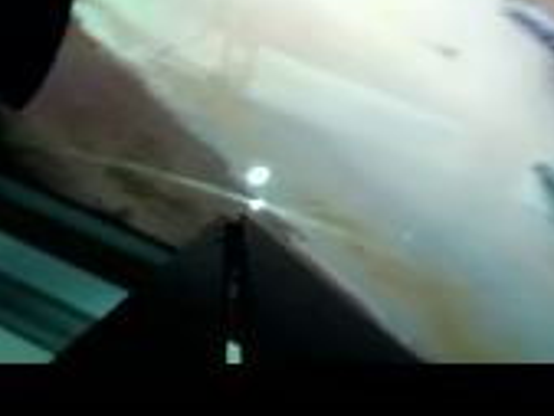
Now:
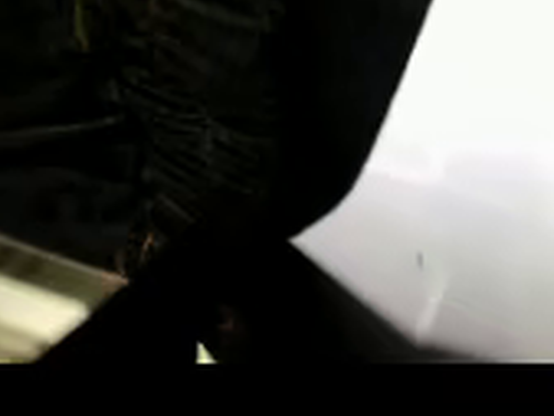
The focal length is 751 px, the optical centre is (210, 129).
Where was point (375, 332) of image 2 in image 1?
on the gripper
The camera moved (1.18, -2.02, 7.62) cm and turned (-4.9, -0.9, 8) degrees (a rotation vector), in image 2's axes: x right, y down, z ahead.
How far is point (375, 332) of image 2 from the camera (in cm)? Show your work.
Match in image 1: it moves with the camera, so can't triangulate
Depth by eye ≈ 11.2 cm
